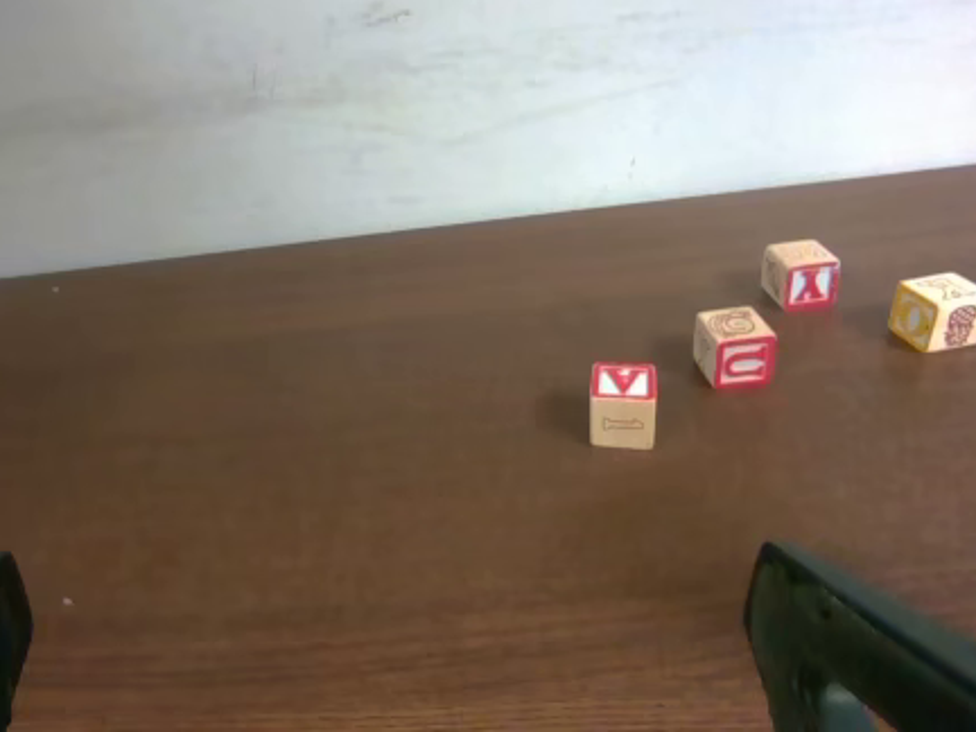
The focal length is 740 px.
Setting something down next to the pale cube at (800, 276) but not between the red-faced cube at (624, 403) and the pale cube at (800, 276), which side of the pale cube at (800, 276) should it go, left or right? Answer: right
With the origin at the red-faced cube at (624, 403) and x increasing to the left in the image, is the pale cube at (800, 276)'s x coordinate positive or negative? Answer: negative
